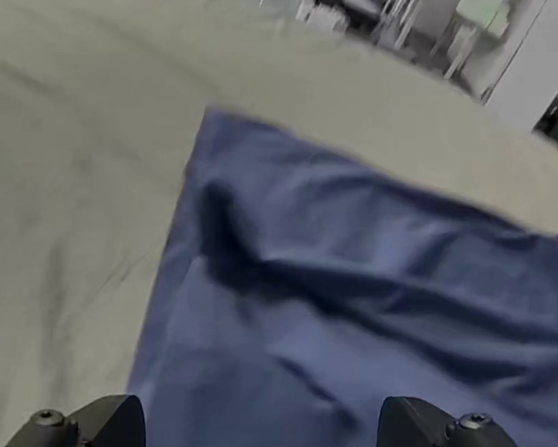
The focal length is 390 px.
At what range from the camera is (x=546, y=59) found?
8.017 feet

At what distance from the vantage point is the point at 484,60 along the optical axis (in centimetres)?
346.7

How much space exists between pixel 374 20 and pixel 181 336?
4079mm

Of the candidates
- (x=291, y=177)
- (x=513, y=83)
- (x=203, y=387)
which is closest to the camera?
(x=203, y=387)

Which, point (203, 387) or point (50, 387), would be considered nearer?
point (50, 387)

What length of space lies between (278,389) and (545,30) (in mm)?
3655

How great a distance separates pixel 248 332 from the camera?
0.186 metres

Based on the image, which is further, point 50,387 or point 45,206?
point 45,206

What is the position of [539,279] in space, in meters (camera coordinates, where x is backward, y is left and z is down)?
(-0.340, -0.266, 0.056)

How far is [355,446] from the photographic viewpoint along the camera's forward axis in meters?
0.162

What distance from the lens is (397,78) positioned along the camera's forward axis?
717 mm

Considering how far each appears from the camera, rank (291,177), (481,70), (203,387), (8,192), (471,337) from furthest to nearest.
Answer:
1. (481,70)
2. (291,177)
3. (471,337)
4. (8,192)
5. (203,387)

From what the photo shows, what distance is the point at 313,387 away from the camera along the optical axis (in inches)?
6.95

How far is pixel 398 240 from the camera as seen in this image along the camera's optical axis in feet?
0.931

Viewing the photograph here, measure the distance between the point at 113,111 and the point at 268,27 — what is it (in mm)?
450

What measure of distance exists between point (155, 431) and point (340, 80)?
0.530m

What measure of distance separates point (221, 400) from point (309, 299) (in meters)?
0.082

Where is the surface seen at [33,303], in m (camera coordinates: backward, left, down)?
(-0.152, 0.112, 0.037)

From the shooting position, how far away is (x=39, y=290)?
15.9 centimetres

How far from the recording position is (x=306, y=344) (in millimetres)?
194

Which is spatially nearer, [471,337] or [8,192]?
[8,192]

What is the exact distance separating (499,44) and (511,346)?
160.55 inches

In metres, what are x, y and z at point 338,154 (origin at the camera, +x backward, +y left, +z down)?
(-0.330, -0.051, -0.059)
